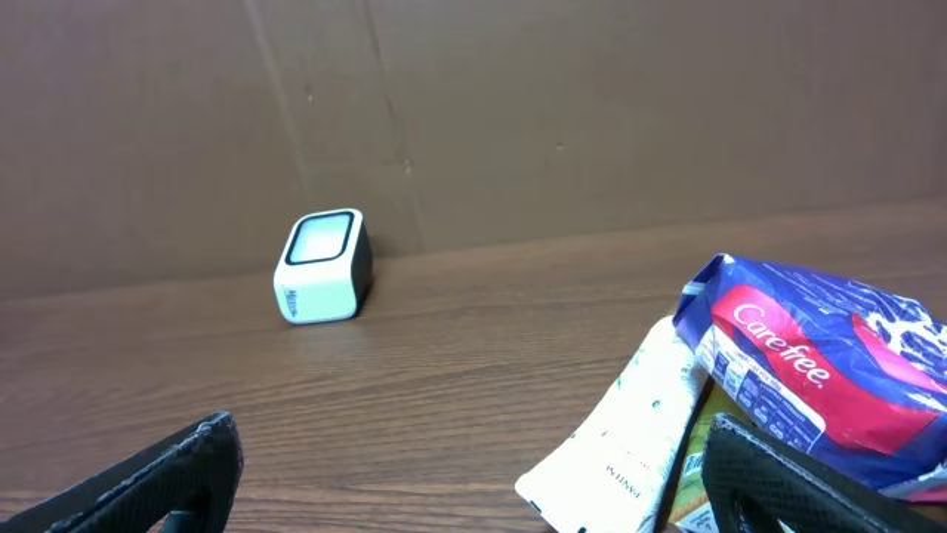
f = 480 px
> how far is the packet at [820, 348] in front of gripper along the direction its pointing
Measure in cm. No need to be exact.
roughly 10 cm
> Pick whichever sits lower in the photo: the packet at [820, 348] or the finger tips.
the finger tips
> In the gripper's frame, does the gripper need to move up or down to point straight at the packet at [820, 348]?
down
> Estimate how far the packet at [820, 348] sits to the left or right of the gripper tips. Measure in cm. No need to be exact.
15 cm to the right
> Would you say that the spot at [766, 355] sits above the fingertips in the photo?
yes
